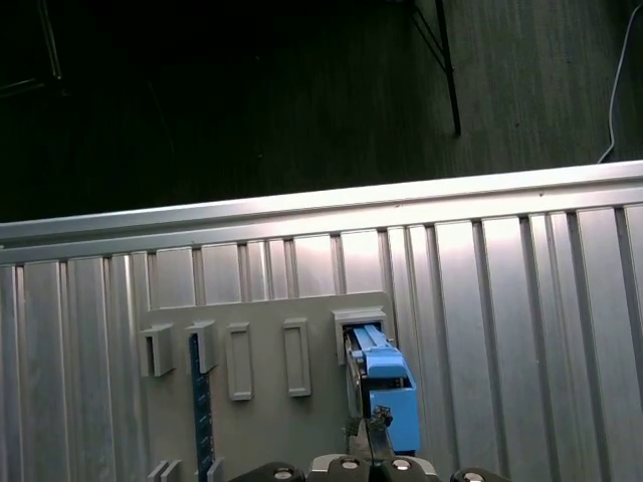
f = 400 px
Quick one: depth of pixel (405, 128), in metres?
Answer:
The camera is 1.132 metres from pixel (405, 128).
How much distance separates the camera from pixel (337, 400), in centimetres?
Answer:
It's 31.8 centimetres away.
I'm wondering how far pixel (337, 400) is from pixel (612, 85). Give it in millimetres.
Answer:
Roughly 1277 millimetres.
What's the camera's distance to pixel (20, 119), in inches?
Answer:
It's roughly 47.3 inches from the lens.
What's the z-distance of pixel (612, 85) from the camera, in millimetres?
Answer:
The camera is 1116 millimetres from pixel (612, 85).
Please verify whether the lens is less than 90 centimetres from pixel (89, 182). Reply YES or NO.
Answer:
NO
